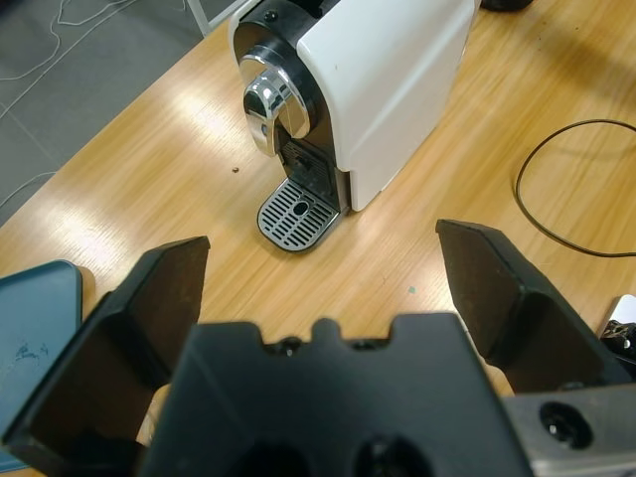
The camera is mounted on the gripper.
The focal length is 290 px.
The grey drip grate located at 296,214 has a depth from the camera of 35.3 cm.
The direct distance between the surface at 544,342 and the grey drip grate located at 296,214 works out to 30.2 cm.
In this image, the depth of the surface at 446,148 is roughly 37.9 cm.
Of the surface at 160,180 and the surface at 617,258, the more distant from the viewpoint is the surface at 160,180.
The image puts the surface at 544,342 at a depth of 7.4 cm.
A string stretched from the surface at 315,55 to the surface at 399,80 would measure 9.6 cm.
